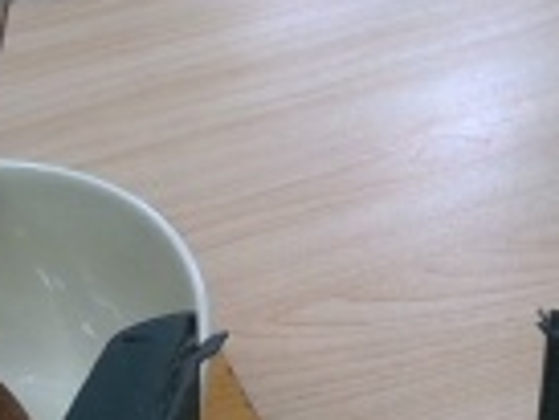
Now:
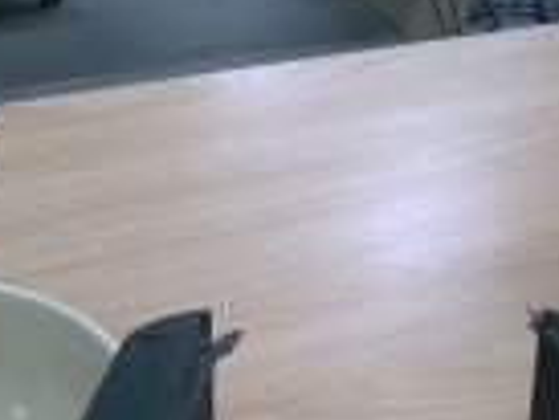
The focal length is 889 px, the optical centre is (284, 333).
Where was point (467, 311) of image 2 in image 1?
[546, 180]
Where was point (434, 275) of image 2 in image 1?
[508, 144]
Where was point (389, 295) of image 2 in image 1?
[459, 168]
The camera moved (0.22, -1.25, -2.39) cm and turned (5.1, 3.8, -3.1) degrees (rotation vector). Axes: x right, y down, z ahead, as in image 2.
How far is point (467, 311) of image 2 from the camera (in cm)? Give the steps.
Same point in image 1: (546, 180)
Lens distortion: small
Corrected for the turn = (546, 180) rotated by (-5.1, -3.8, 3.1) degrees = (486, 275)
Disparity in y = 275 - 311 = -36 px
Pixels from centre = 275 - 333 = -58 px
Depth = (focal length · move down - pixels from centre · move ahead) / disparity = (889 · (-1.25) - (-58) · (-2.39)) / (-36) = (-1111.25 - 138.62) / (-36) = -1249.87 / (-36) = 34.7 cm
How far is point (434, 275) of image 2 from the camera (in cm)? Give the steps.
Same point in image 1: (508, 144)
Lens distortion: small
Corrected for the turn = (508, 144) rotated by (-5.1, -3.8, 3.1) degrees = (451, 238)
Disparity in y = 238 - 275 = -37 px
Pixels from centre = 238 - 333 = -95 px
Depth = (focal length · move down - pixels from centre · move ahead) / disparity = (889 · (-1.25) - (-95) · (-2.39)) / (-37) = (-1111.25 - 227.05) / (-37) = -1338.3 / (-37) = 36.2 cm
